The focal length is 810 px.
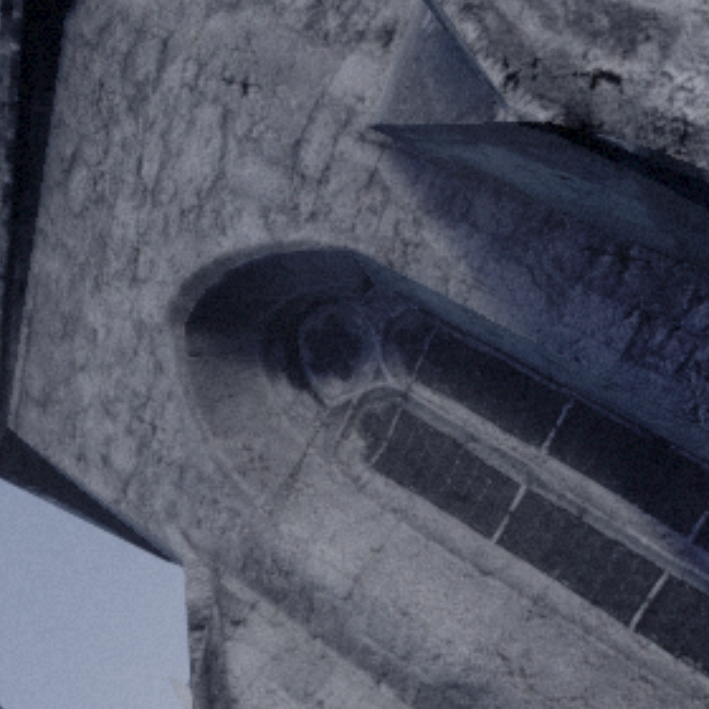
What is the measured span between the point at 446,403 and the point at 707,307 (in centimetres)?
131

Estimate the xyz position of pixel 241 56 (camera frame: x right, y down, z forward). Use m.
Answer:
(-0.47, -1.17, 3.40)

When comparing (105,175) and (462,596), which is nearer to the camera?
(462,596)

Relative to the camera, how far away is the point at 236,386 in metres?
3.88

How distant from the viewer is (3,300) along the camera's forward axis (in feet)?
14.0

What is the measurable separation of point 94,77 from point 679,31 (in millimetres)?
2847

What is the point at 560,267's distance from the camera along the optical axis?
2.82 metres

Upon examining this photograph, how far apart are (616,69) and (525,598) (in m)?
2.38

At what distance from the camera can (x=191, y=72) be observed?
137 inches

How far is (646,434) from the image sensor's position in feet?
10.7

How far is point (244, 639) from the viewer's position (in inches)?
144

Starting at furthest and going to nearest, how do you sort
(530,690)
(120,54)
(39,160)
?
1. (39,160)
2. (120,54)
3. (530,690)

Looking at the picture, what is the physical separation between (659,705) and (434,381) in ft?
5.26

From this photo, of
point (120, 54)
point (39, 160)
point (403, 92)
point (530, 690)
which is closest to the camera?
point (403, 92)

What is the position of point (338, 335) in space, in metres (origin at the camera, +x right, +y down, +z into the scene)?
(-0.10, -0.07, 3.91)

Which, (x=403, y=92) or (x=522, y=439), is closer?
(x=403, y=92)

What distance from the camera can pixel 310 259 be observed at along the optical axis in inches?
135

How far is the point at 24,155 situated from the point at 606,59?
10.3 feet

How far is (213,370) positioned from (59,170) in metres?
1.25

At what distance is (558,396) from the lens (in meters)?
3.41

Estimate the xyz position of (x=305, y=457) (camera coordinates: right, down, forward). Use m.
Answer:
(-0.25, 0.51, 3.89)

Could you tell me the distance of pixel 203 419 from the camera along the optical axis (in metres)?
3.77
